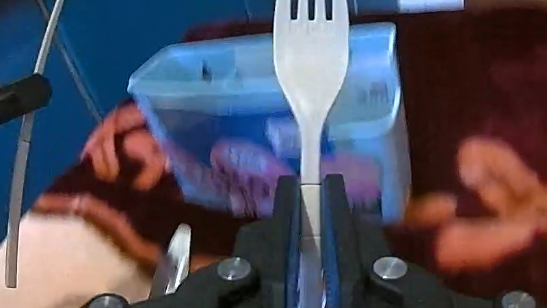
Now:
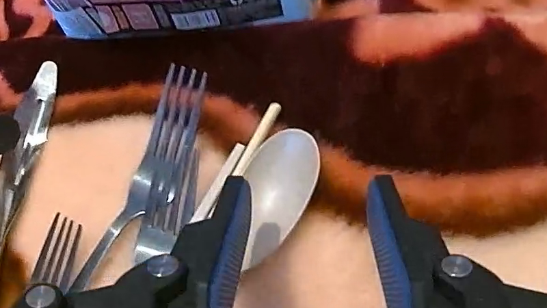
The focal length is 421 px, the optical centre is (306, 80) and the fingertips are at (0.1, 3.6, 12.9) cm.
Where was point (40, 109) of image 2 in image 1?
[178, 272]
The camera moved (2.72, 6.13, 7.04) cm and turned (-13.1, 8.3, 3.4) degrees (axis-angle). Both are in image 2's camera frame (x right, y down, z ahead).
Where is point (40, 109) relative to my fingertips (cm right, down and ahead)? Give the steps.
Match in image 1: (178, 272)
Lens distortion: too large to triangulate
Depth by eye ≈ 20.1 cm
Right of the camera ≈ -14.9 cm
Down from the camera ≈ 1.6 cm
Offset = (right, down, depth) - fingertips = (-14.9, 1.6, 20.1) - (0.1, 3.6, 12.9) = (-15.0, -2.0, 7.2) cm
Between the fingers? no
